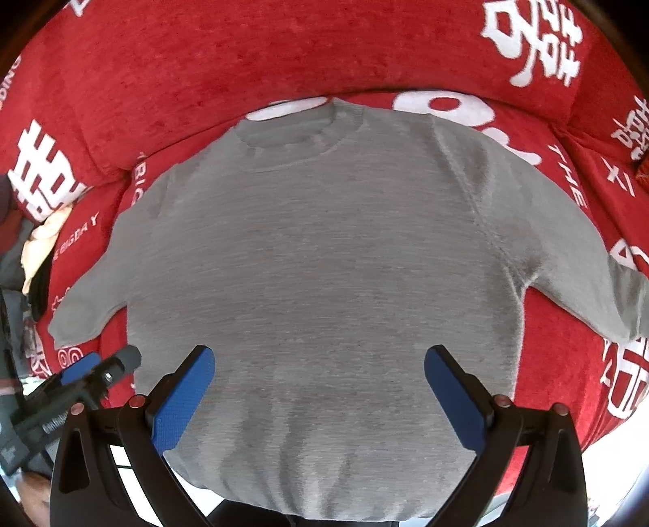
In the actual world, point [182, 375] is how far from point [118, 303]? About 10.9 inches.
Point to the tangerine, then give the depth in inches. Tangerine not visible.
